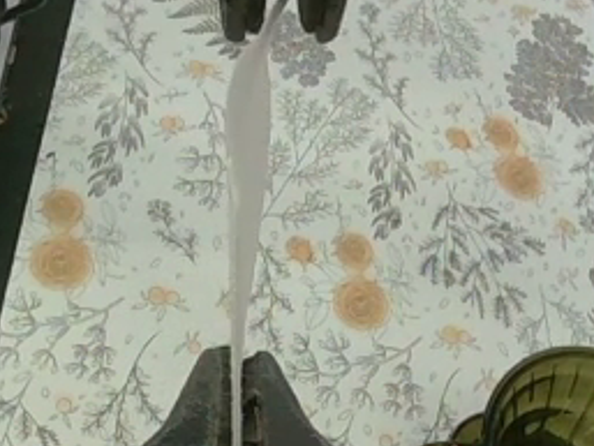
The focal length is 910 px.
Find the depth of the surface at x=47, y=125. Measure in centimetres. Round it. Estimated at 63 centimetres.
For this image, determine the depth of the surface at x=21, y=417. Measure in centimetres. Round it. I'd estimate 52 centimetres.
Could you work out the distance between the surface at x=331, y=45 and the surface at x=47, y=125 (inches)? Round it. About 9 inches.
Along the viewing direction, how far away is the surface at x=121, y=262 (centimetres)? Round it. Around 59 centimetres.
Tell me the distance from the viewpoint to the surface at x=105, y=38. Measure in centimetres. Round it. About 68 centimetres.
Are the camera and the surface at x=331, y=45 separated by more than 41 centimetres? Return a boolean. True
